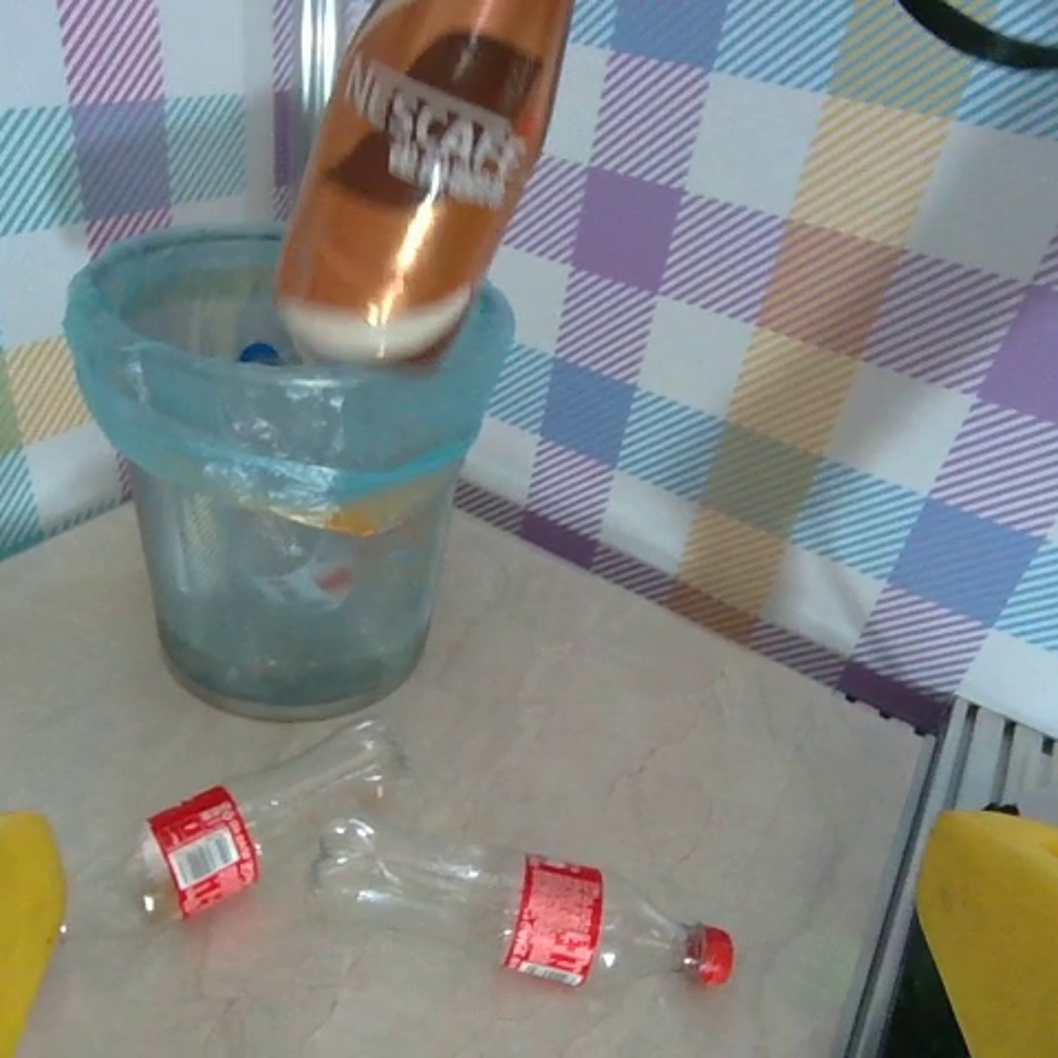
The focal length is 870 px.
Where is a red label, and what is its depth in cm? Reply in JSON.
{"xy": [563, 898], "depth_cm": 47.0}
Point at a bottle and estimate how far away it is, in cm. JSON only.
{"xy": [430, 144], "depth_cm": 21.8}
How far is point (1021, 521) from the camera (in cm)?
65.9
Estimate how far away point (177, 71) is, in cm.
71.6
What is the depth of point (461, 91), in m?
0.215
